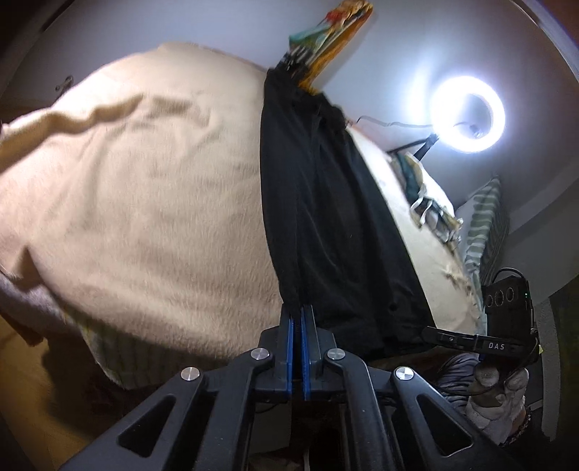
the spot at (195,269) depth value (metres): 0.11
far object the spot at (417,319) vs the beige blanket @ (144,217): spot at (417,319)
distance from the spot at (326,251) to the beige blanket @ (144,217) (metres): 0.14
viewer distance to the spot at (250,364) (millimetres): 69
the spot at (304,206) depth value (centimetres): 19
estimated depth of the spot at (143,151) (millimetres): 124
